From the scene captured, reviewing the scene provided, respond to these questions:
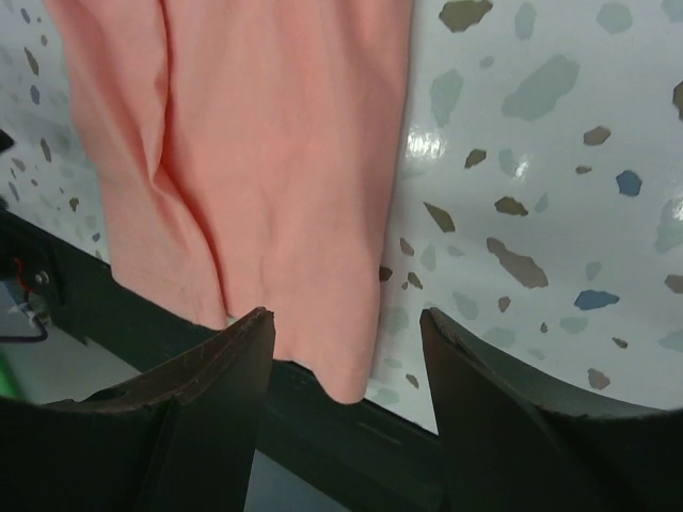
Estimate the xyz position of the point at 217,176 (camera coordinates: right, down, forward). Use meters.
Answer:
(-0.081, -0.052, 0.254)

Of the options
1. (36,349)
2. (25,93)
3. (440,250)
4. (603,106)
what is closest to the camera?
(603,106)

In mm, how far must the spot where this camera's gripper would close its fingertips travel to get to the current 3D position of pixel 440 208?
72

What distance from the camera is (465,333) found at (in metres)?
0.113

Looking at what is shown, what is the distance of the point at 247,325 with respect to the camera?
0.389ft

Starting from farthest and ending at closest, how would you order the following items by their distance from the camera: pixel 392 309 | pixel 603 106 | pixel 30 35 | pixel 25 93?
pixel 25 93
pixel 30 35
pixel 392 309
pixel 603 106

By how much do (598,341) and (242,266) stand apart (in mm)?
204

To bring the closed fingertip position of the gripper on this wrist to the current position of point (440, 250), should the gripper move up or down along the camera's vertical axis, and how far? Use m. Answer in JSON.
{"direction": "up", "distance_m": 0.024}

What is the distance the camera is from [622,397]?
0.596 ft

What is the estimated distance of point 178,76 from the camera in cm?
23.2

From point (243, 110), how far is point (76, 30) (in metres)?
0.128

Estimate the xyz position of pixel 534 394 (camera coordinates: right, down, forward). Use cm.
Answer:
(3.1, 2.2, 7.1)

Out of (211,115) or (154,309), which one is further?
(154,309)

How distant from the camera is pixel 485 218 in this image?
0.181m

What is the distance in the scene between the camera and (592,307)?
6.82 inches

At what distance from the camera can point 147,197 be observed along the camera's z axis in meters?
0.276

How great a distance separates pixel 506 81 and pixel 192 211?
205 mm

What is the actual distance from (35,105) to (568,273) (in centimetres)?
39.4

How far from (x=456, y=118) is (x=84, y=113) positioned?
24.9 centimetres

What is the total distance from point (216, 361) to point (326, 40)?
144 millimetres

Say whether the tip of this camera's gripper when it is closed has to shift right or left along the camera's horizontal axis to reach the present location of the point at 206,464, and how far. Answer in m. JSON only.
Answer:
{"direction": "left", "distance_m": 0.026}

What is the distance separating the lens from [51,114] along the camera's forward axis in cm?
32.1

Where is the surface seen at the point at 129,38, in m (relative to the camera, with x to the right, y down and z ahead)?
(-0.125, -0.127, 0.236)

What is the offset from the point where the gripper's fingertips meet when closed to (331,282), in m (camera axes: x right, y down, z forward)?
(-0.009, -0.007, 0.077)

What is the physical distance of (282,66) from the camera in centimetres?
19.6

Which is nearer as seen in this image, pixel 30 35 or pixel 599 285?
pixel 599 285

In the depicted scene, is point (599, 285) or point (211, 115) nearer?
point (599, 285)
